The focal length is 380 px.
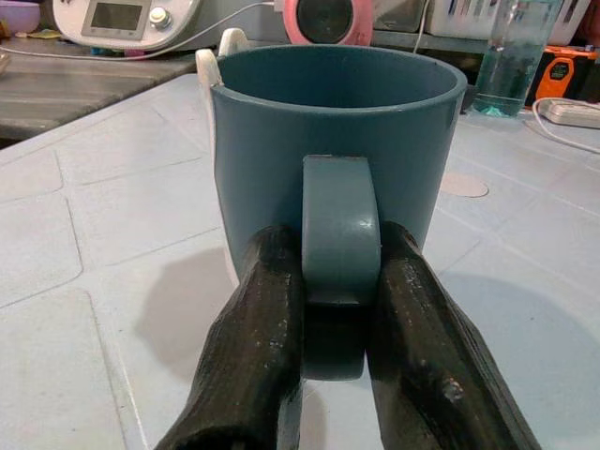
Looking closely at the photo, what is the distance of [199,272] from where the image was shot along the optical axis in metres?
0.19

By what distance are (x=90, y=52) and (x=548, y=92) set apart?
0.80 m

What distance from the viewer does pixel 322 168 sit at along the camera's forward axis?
8.3cm

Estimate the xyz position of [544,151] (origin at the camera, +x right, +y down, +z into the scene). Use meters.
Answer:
(0.260, -0.071, 0.391)

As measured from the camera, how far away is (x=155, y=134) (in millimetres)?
359

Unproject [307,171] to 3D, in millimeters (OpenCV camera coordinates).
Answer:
(3, -11, 83)

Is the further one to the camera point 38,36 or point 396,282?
point 38,36

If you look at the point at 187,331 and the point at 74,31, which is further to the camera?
the point at 74,31

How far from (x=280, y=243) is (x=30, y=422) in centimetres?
10.5

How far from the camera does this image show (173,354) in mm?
145

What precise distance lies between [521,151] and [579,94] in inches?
9.30

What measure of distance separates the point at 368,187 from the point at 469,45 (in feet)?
2.02

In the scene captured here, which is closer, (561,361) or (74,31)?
(561,361)

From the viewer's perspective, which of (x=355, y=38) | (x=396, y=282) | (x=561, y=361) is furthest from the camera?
(x=355, y=38)

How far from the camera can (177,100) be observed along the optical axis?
478 millimetres

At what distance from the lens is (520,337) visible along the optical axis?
0.17 meters

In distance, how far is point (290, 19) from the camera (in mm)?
559

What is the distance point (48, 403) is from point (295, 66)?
0.15 m

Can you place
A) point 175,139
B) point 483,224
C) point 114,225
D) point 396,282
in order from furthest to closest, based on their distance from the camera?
point 175,139
point 483,224
point 114,225
point 396,282

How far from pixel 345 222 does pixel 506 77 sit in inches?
20.49

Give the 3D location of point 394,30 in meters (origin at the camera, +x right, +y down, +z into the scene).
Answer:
(0.155, -0.299, 0.594)

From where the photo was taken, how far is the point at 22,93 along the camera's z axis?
45.4 centimetres

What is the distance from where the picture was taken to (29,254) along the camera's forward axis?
18.9cm
